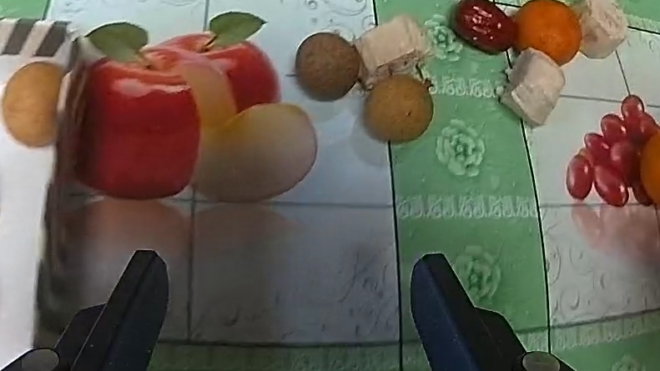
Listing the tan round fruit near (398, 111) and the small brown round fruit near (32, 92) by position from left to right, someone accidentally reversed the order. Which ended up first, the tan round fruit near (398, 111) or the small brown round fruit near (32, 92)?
the tan round fruit
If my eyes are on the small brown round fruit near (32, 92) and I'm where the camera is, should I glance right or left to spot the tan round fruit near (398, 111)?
right
